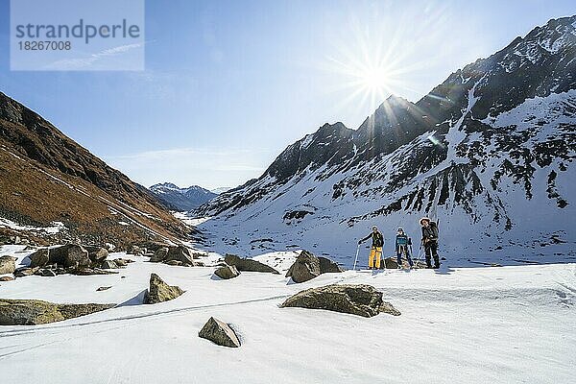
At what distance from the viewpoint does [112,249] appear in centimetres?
3064

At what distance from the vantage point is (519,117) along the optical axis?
7488cm

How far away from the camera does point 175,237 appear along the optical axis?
58.2 metres

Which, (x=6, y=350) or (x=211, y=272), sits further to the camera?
(x=211, y=272)

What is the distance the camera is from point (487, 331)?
7312mm

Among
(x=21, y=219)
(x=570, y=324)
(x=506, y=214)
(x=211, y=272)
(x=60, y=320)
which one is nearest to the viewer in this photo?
(x=570, y=324)

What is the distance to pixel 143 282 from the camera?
1398 cm

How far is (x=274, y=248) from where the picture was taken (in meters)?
58.4

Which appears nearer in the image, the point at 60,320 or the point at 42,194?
the point at 60,320

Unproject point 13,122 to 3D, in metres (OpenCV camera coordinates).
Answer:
(-52.26, -13.27, 60.62)

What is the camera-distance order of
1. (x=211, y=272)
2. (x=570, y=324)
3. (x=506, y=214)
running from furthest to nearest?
(x=506, y=214), (x=211, y=272), (x=570, y=324)

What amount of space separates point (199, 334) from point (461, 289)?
8.10m

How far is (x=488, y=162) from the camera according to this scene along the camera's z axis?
6231 centimetres

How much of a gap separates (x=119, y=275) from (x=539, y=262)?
3991 cm

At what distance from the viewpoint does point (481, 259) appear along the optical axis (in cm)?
3950

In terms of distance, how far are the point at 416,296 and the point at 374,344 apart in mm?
4303

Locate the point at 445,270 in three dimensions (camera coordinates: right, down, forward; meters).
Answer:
(6.84, 3.39, 13.77)

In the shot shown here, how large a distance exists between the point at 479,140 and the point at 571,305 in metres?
73.3

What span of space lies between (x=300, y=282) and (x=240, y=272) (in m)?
5.38

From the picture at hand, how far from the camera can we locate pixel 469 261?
38.2 m

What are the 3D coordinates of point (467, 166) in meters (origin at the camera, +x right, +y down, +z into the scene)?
(35.79, -5.09, 63.56)

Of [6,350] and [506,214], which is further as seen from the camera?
[506,214]

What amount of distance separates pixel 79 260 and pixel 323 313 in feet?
47.8
